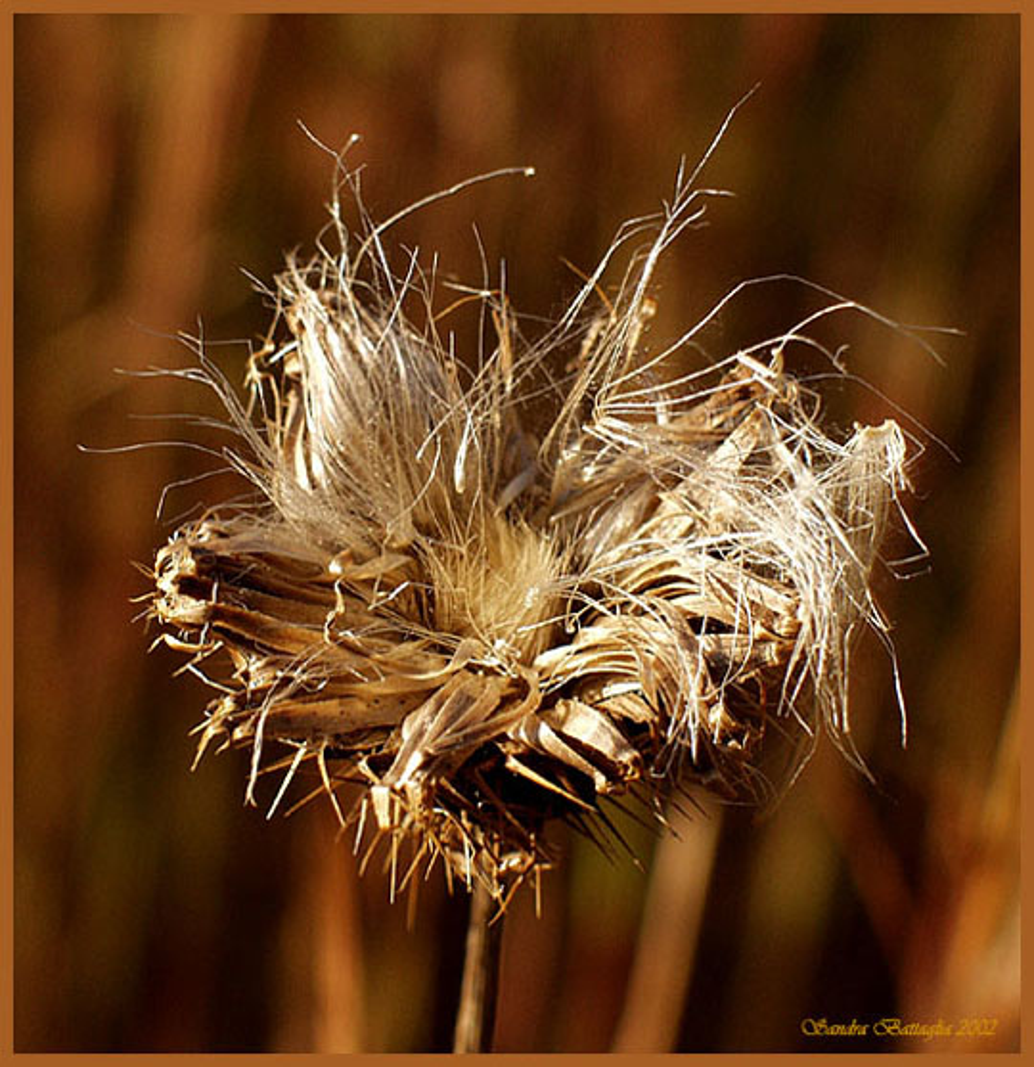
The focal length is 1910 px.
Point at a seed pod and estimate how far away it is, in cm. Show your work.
Location: (519, 564)
Edge pixels: (157, 564), (876, 558)
Span in pixels = √((876 - 157)² + (564 - 558)²) = 719 px
Actual span ≈ 4.0 cm
Distance = focal length · actual span / span in pixels = 1910 · 4.0 / 719 = 10.6 cm
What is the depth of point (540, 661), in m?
0.105
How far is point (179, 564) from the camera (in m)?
0.099
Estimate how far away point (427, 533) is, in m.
0.111
